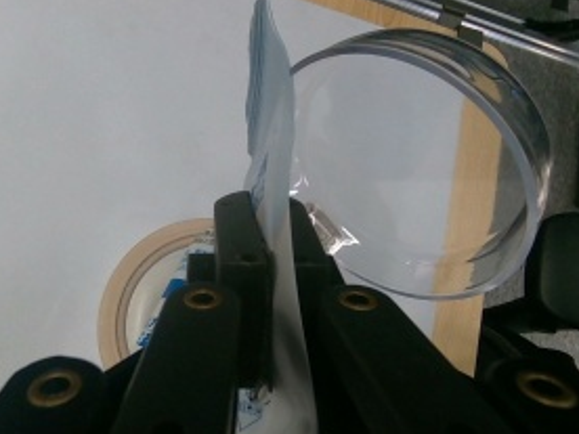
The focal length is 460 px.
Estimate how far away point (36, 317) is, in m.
0.24
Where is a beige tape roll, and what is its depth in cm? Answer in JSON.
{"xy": [141, 273], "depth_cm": 16.5}
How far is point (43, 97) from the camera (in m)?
0.27
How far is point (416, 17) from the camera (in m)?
0.34
